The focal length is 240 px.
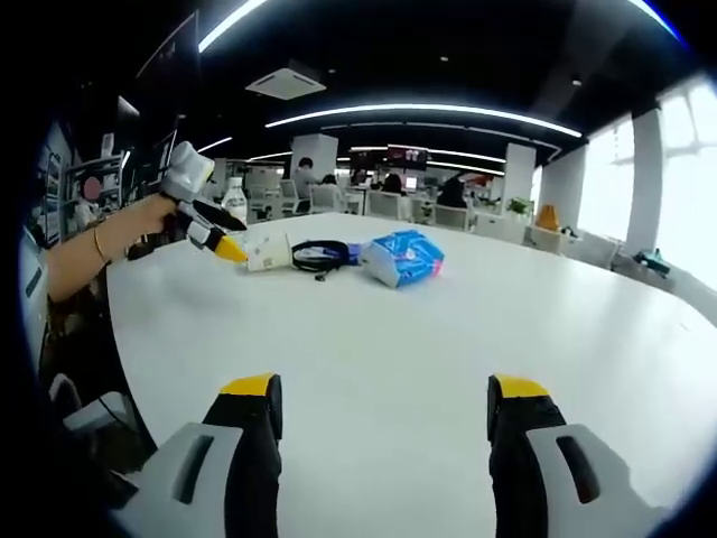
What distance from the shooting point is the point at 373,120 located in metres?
4.683

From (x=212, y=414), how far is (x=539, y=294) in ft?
1.789

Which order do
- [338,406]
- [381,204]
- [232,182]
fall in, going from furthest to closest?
[381,204]
[232,182]
[338,406]

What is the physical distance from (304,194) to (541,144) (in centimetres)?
518.6

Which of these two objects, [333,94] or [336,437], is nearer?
[336,437]

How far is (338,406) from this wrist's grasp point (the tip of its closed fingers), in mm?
81

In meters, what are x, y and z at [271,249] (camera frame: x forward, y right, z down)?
(0.388, -0.191, -0.040)

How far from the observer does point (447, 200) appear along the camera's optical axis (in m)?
2.986

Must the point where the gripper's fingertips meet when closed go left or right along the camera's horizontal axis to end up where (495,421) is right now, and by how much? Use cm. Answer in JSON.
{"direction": "right", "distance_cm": 3.5}

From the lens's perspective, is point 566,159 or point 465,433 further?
point 566,159

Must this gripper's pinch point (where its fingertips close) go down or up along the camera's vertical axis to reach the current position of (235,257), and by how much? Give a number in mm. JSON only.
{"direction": "up", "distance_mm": 75}

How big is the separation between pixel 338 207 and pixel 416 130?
2.965m

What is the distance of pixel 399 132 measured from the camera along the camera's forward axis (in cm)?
496.2

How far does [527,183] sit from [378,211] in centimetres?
371.2

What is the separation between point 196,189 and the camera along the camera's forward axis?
244mm

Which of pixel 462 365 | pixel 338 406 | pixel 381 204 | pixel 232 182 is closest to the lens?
pixel 338 406

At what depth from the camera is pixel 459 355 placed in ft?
0.792

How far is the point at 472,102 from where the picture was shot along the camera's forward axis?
3260 millimetres

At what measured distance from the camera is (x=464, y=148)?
484.7 centimetres

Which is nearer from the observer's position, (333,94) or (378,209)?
(378,209)

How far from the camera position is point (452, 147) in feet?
16.084

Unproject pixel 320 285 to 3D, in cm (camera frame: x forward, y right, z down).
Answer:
(38.8, -9.8, 2.3)

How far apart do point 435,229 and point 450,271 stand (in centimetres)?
60.5

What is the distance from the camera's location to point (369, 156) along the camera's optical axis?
465.6cm

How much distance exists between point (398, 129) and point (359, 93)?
1591mm

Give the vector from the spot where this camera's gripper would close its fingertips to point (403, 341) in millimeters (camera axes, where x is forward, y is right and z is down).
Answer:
(135, 17, 24)

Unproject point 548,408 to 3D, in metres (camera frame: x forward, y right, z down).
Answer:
(0.065, 0.067, 0.055)
